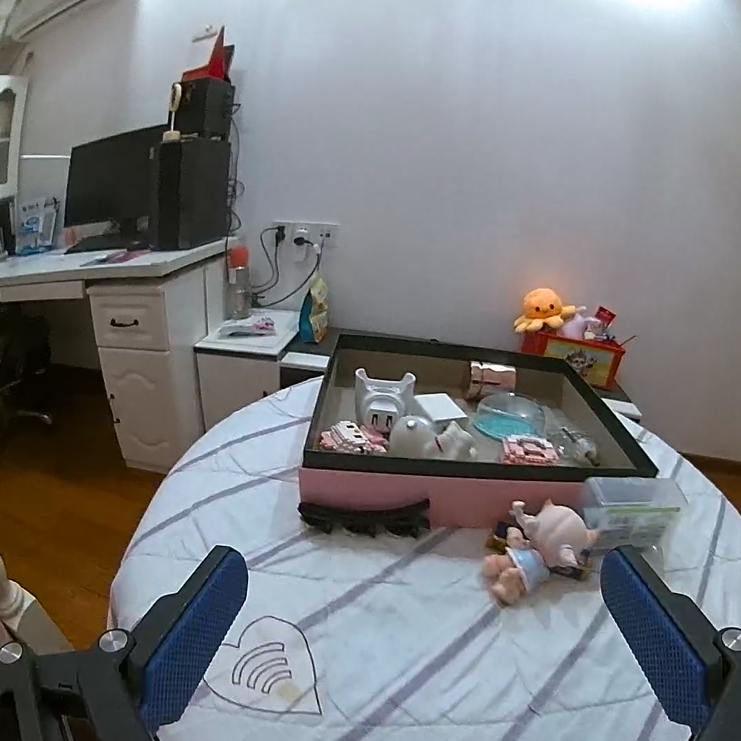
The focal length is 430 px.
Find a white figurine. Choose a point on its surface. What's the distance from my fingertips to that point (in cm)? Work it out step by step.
Where the fingertips would meet: at (419, 537), depth ≈ 13.1 cm
White figurine: at (381, 399), depth ≈ 37.4 cm
Ahead = object depth − fingertip depth = 37.4 − 13.1 = 24.3 cm
Right of the fingertips ≈ -3.3 cm
Down from the fingertips ≈ -5.8 cm
Distance = √(ahead² + right² + down²) = √(24.3² + (-3.3)² + (-5.8)²) = 25.2 cm
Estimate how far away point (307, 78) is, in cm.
109.9
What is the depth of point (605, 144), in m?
1.186
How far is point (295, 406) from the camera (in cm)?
43.3
